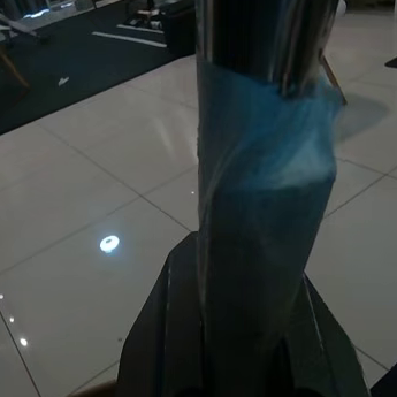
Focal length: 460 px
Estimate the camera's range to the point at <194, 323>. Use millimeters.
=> 71
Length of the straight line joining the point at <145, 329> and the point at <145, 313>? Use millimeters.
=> 4
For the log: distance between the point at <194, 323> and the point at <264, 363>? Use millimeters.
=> 12
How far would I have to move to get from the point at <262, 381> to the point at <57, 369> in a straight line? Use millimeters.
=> 1005
